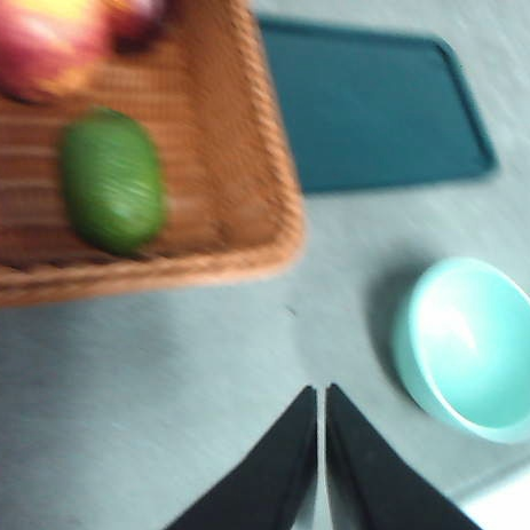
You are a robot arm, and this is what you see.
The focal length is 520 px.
**Which horizontal and vertical shift centers the end effector on the brown wicker basket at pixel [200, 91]?
1) 8.5 cm to the right, 6.4 cm up
2) 8.5 cm to the left, 6.4 cm up
3) 8.5 cm to the right, 6.4 cm down
4) 8.5 cm to the left, 6.4 cm down**
2

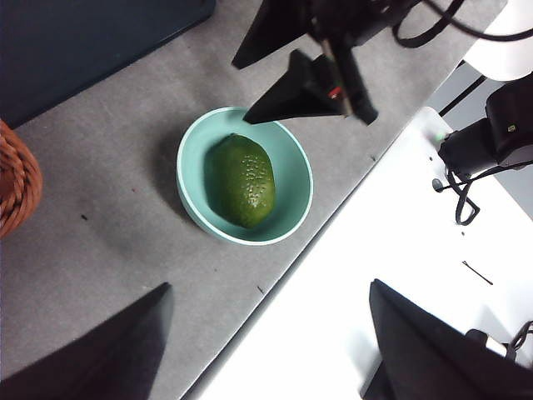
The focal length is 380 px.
**Which horizontal and vertical shift centers the end effector on the wicker basket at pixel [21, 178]?
1) 15.4 cm to the right, 0.2 cm up
2) 15.4 cm to the left, 0.2 cm up**
2

